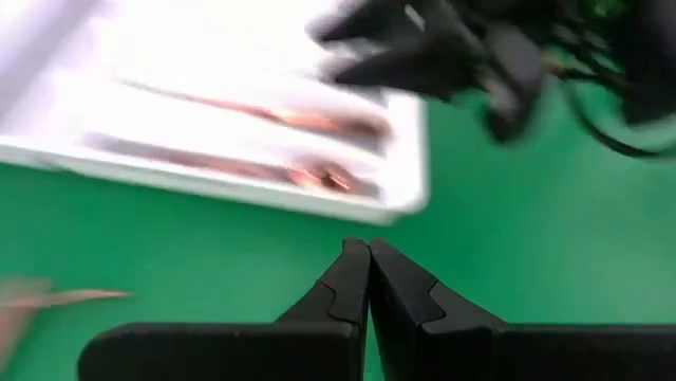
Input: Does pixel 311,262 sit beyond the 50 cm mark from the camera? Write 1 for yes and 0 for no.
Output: 0
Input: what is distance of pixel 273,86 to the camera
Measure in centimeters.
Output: 31.2 cm.
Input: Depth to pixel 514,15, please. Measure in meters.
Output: 0.174 m.
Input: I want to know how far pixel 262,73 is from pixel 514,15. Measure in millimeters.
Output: 219 mm.
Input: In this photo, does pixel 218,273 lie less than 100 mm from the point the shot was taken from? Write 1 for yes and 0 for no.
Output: 0
